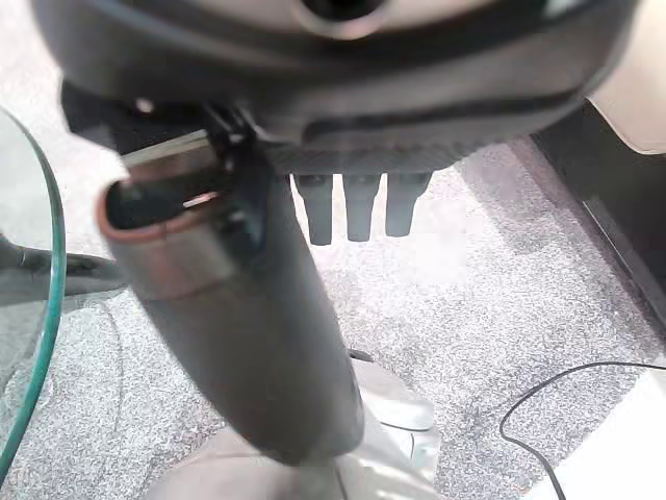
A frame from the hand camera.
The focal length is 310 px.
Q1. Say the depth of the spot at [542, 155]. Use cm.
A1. 63.1 centimeters

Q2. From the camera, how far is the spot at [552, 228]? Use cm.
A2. 61.1 centimeters

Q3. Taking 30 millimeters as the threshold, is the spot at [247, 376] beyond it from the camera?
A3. yes

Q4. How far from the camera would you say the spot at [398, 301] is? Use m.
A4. 0.577 meters

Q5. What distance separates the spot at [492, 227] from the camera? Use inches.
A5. 24.0 inches

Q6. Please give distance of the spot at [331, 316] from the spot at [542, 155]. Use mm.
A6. 738 millimeters

